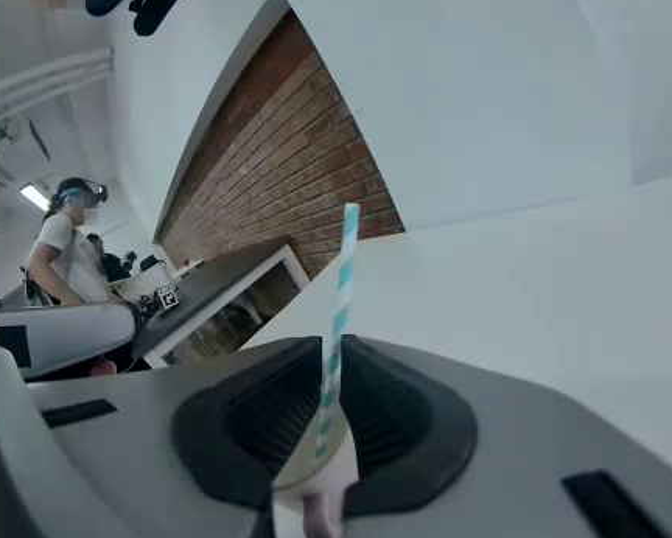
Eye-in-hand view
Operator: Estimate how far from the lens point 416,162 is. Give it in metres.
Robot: That's 0.370 m.
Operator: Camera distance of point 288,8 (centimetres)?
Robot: I'd estimate 37.2 cm.
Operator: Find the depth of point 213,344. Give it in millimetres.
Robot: About 2119 mm from the camera.
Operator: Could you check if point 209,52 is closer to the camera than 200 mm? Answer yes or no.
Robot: no
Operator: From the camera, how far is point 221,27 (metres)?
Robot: Its depth is about 0.416 m.
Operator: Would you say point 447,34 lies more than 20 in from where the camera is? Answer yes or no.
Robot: no
